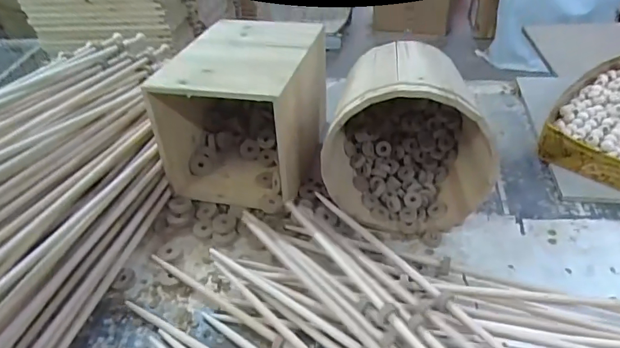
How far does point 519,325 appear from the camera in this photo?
1.737 feet

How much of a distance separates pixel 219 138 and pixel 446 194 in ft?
1.26

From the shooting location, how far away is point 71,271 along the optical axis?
1.813 feet

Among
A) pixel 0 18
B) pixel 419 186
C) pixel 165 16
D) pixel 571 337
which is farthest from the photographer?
pixel 0 18

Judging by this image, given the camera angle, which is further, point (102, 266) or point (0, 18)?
point (0, 18)

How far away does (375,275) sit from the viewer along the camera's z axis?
1.764 feet

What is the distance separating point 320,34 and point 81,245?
0.47 metres

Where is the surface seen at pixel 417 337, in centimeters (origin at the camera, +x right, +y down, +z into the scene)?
(11.4, 17.3, 47.0)

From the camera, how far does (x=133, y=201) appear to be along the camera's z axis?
65.3cm

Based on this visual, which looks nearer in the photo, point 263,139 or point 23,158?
point 23,158

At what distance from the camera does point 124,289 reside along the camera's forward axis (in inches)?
23.54

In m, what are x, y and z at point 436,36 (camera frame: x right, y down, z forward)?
(0.708, -0.772, 2.488)

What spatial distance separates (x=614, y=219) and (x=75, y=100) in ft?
2.77

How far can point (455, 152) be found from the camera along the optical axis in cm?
70.4

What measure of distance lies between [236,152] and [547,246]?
50.0cm

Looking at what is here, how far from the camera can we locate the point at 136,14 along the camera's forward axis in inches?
43.49

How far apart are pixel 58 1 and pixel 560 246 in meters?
1.23

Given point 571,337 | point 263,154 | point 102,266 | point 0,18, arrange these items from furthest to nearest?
point 0,18 → point 263,154 → point 102,266 → point 571,337

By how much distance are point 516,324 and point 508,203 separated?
0.21 metres

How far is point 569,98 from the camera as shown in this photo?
0.81m

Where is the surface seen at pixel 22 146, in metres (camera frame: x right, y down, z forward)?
(-0.394, -0.038, 0.607)

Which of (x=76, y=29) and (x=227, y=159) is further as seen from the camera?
(x=76, y=29)

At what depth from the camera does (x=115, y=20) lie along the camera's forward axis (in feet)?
3.68
